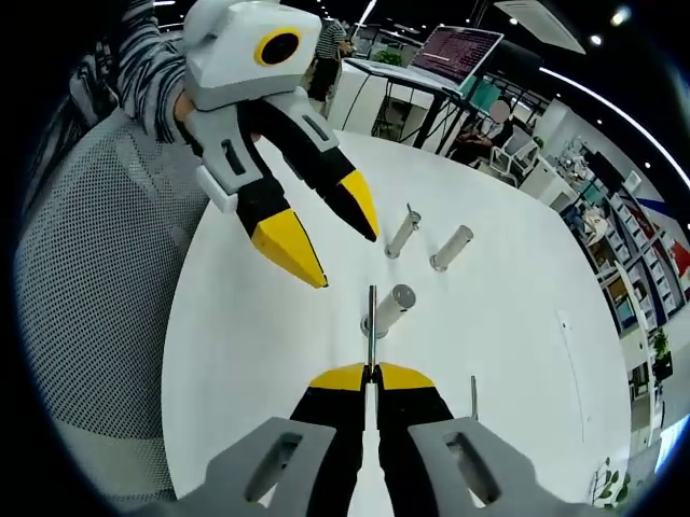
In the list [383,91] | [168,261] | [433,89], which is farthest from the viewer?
[383,91]

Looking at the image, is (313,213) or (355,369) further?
(313,213)

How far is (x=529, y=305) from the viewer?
0.953 ft

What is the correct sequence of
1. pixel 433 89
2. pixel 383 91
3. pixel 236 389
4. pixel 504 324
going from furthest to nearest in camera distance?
1. pixel 383 91
2. pixel 433 89
3. pixel 504 324
4. pixel 236 389

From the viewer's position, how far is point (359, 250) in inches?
10.09

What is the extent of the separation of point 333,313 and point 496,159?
2509 millimetres

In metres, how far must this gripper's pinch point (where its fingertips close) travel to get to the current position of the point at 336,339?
0.068

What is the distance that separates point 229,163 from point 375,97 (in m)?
1.876

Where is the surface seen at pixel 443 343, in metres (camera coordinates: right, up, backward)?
(0.088, -0.082, -0.215)

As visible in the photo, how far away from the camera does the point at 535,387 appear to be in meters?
0.204

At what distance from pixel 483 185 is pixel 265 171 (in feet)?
1.835

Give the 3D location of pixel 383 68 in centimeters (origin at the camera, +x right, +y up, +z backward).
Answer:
(5.6, 44.6, -37.7)

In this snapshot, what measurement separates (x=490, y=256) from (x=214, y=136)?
378 mm

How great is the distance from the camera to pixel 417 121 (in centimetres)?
170.6

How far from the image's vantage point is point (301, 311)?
0.196 meters

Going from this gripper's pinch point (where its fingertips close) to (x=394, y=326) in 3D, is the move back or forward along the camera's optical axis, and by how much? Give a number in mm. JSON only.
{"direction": "forward", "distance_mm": 86}

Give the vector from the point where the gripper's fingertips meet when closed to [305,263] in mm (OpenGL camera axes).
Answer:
(-31, 62, 10)

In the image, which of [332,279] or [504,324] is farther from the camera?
[504,324]

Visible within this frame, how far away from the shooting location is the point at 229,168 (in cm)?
9.8

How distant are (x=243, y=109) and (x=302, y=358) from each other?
0.188 metres

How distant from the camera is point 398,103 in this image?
1900 millimetres

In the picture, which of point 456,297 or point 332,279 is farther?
point 456,297

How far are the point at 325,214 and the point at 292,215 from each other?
164mm

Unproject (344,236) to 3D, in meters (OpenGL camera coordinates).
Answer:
(-0.016, 0.031, -0.262)

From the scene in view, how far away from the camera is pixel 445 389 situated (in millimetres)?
185

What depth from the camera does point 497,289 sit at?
28.8cm

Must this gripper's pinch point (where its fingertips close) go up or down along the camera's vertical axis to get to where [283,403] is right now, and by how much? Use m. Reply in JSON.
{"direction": "down", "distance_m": 0.046}
